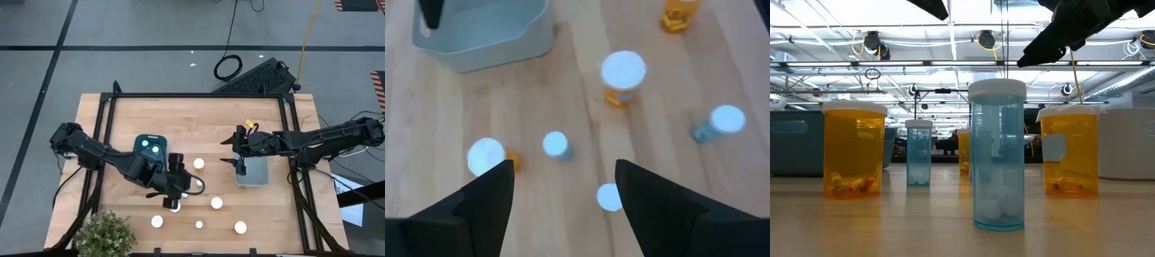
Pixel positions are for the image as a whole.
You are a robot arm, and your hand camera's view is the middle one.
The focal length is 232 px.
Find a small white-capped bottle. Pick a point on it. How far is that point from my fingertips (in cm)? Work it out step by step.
Where the fingertips would meet: pixel (566, 170), depth ≈ 11.0 cm
Small white-capped bottle: pixel (609, 198), depth ≈ 22.1 cm
Forward = object depth - fingertip depth = 22.1 - 11.0 = 11.1 cm
Right of the fingertips ≈ 5.1 cm
Down from the fingertips ≈ 4.5 cm
Straight-line distance = √(forward² + right² + down²) = √(11.1² + 5.1² + 4.5²) = 13.0 cm
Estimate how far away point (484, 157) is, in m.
0.258
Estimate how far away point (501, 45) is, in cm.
31.1
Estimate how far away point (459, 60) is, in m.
0.336
